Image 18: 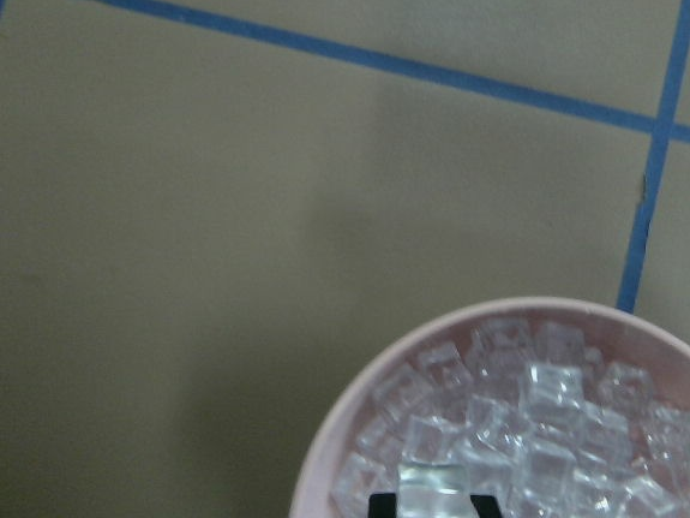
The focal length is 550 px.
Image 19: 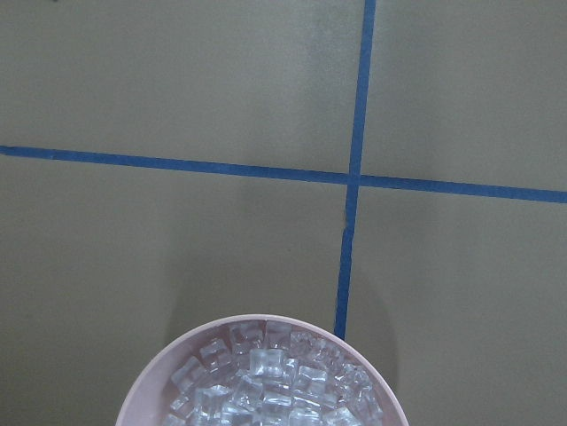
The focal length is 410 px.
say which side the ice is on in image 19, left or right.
left
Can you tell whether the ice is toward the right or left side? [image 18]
right
